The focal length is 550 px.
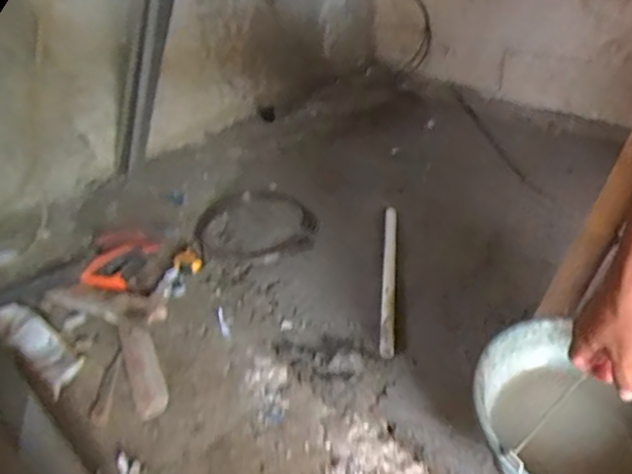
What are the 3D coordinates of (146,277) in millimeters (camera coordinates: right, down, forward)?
(-359, 86, 1163)

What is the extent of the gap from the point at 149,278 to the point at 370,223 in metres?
0.536

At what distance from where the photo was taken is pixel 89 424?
91.9 centimetres

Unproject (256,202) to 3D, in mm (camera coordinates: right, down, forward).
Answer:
(-157, -91, 1453)

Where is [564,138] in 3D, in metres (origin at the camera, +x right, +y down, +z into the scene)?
(0.724, -0.286, 1.594)

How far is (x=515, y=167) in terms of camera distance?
1.598 m

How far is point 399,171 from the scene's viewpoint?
4.913 ft

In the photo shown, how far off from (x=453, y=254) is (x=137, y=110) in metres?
0.761

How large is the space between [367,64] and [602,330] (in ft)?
5.642

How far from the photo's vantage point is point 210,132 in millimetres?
1689

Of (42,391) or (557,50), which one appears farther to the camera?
(557,50)

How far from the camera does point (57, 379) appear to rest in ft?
3.302

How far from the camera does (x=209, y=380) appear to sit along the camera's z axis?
0.999 metres

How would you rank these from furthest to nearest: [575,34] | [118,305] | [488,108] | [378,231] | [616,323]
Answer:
[488,108]
[575,34]
[378,231]
[118,305]
[616,323]

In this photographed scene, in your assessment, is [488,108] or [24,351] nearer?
[24,351]

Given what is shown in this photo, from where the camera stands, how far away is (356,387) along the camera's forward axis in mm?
956

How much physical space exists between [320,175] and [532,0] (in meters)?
0.807

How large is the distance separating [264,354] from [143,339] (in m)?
0.239

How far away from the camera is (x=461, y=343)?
103.6cm

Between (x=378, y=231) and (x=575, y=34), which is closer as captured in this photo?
(x=378, y=231)

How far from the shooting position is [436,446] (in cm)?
86.4

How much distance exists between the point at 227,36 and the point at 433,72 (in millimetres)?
755

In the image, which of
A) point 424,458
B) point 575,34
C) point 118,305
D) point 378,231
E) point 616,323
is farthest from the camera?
point 575,34
